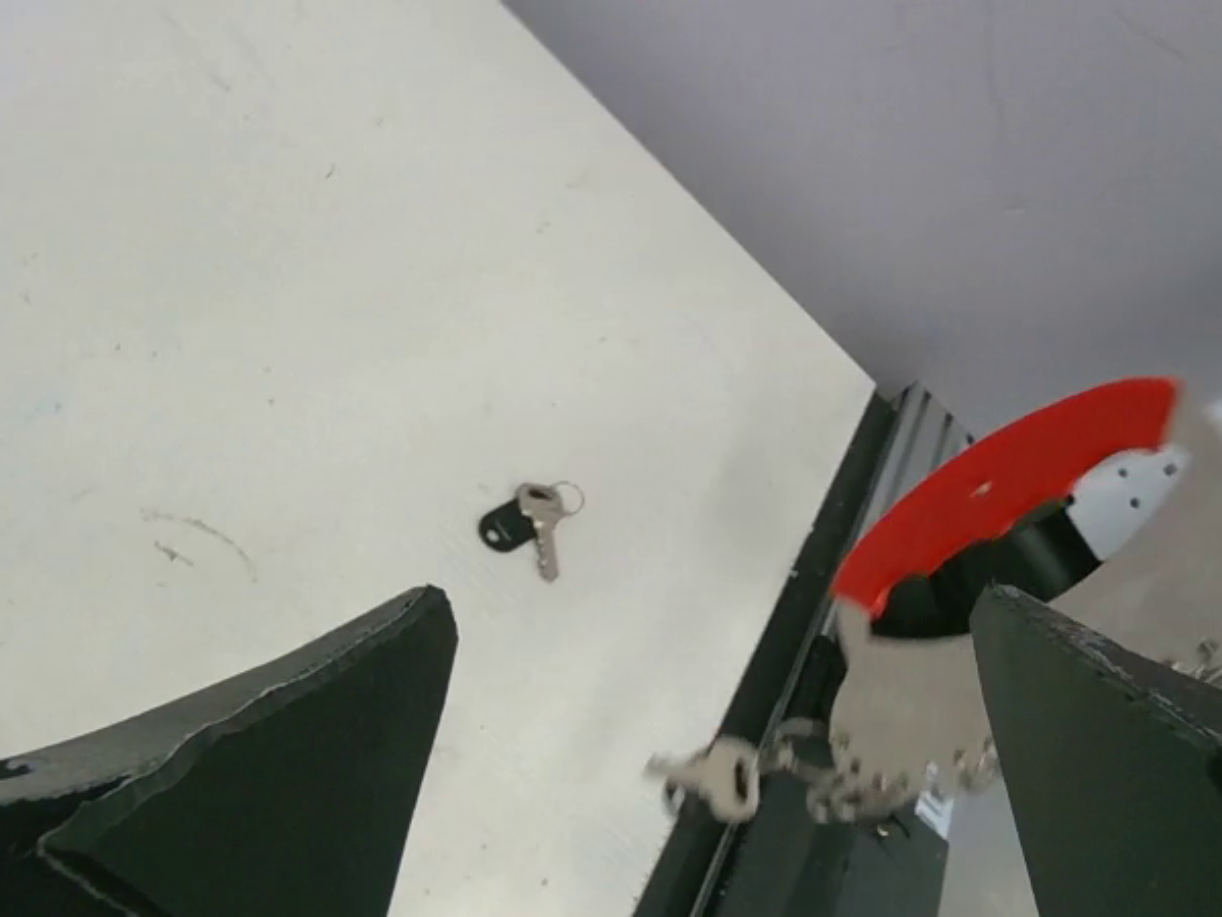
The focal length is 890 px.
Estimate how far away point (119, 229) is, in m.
0.38
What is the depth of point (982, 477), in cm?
25.2
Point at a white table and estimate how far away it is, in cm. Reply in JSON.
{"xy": [159, 306], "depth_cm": 37.4}
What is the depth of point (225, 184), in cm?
42.6
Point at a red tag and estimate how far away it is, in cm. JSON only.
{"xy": [1015, 479], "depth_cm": 24.8}
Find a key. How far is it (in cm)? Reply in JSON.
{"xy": [544, 518], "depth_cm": 44.5}
